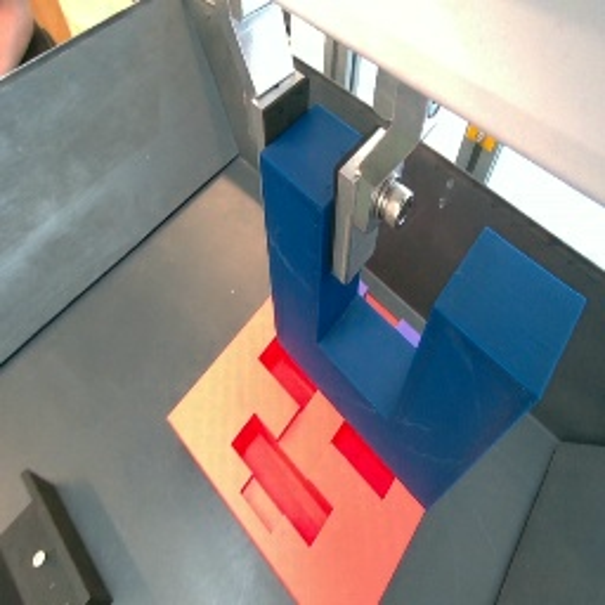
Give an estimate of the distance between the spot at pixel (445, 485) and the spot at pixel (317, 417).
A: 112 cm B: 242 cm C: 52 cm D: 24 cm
D
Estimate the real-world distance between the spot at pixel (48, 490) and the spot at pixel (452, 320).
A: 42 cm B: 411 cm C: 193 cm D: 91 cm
A
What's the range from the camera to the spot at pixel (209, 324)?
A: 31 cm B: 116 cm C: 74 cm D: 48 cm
D
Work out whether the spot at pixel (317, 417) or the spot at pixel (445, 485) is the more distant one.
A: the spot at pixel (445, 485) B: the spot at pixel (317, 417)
B
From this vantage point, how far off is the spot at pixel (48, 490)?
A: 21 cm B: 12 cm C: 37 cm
C
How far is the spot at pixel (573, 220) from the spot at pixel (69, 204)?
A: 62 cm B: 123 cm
A
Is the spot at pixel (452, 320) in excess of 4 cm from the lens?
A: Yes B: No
A
